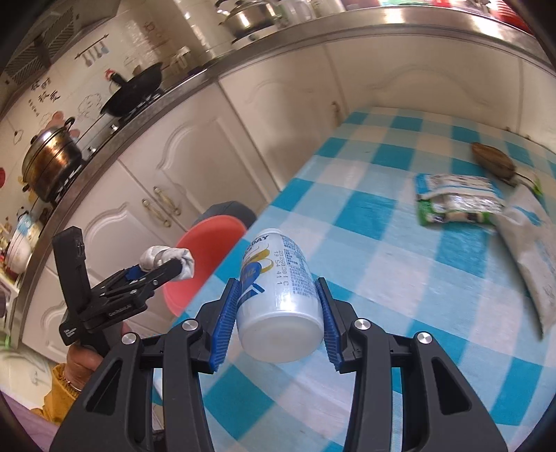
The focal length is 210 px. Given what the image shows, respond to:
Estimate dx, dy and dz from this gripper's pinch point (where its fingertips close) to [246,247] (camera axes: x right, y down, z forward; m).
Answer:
(-0.041, -0.017, 0.122)

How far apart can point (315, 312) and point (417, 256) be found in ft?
0.428

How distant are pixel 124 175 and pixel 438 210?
69.7 cm

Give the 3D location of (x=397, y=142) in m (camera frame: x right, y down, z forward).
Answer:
(0.177, -0.133, 0.268)

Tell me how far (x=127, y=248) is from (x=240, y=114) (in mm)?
592

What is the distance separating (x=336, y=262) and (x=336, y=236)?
31mm

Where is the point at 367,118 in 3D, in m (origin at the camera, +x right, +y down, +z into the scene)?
(0.167, -0.216, 0.345)

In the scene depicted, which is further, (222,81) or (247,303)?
(222,81)

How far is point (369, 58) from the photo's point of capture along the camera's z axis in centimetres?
28.7

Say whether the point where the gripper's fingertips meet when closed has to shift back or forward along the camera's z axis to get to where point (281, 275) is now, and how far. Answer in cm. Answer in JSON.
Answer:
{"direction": "back", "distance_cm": 2.8}

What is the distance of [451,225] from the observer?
0.532 ft

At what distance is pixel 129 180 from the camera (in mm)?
502

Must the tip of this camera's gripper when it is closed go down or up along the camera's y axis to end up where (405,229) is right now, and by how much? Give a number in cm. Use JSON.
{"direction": "up", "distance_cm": 3.7}

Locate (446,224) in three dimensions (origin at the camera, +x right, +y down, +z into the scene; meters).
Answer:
(0.165, -0.006, 0.165)

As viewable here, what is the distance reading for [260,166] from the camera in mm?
850

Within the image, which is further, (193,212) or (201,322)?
(193,212)

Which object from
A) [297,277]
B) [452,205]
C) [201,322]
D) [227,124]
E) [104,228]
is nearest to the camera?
[201,322]

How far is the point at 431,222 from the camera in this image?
0.171m

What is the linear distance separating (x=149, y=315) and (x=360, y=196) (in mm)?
835

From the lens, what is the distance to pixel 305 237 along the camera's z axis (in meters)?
0.226

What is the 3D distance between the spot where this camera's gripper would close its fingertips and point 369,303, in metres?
0.081

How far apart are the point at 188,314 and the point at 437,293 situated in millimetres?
252

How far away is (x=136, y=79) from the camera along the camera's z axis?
47.6 centimetres

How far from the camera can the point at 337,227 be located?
0.218m

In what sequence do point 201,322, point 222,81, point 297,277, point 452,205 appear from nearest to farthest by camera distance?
point 201,322 < point 297,277 < point 452,205 < point 222,81

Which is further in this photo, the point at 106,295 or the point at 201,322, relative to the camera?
the point at 106,295

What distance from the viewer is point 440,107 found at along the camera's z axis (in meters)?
0.272
